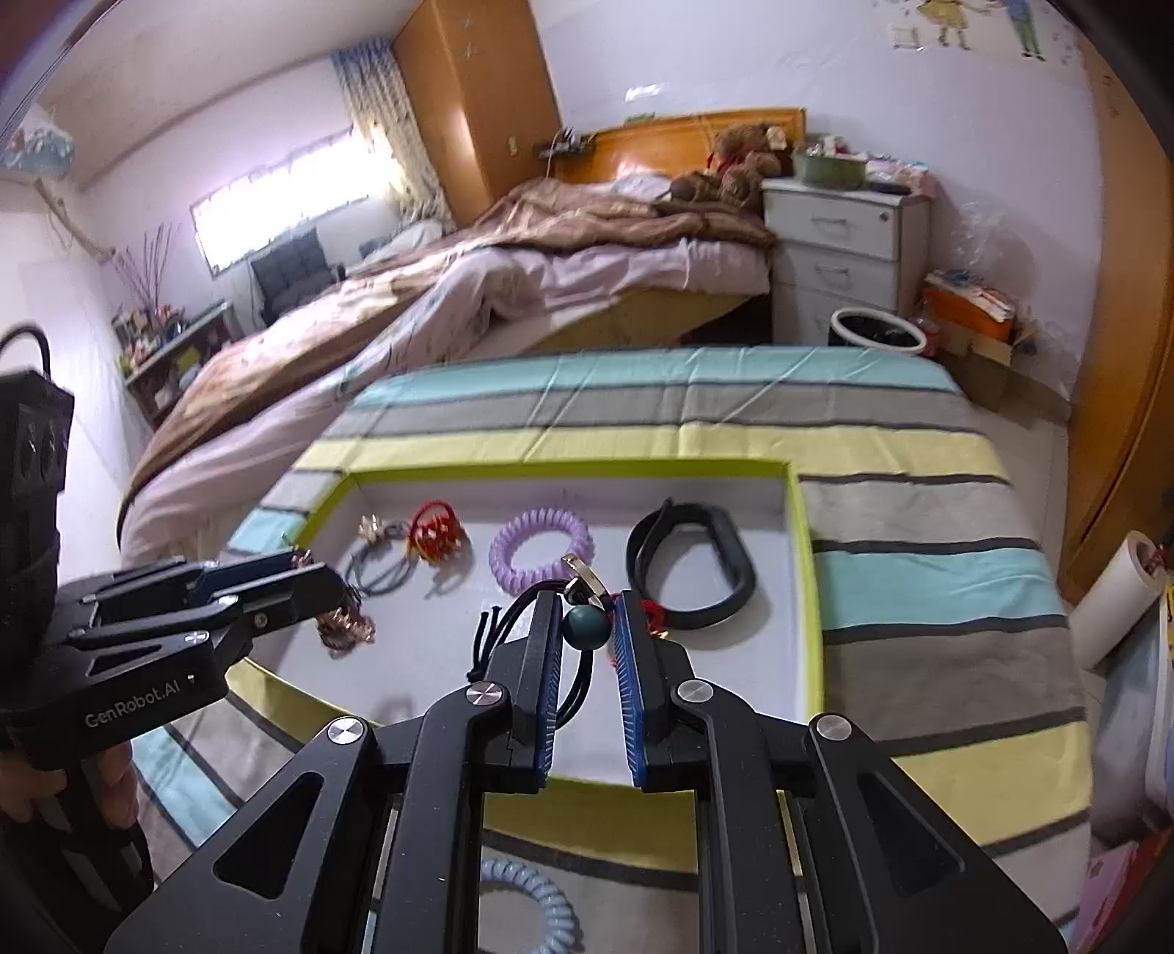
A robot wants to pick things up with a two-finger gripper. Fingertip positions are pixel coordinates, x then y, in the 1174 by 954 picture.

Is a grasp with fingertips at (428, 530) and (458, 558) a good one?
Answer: Yes

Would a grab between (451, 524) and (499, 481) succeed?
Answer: No

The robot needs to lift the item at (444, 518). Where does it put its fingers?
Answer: [[416, 566], [464, 518]]

